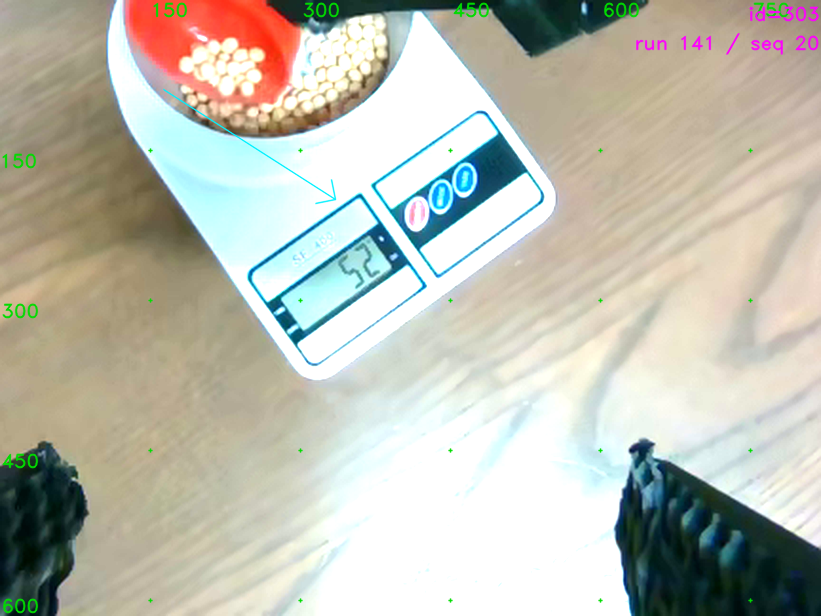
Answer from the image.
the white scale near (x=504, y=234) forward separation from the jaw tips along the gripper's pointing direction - 8 inches
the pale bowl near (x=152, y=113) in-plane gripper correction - left by 3 inches; up by 1 inch
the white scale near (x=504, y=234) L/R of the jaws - right
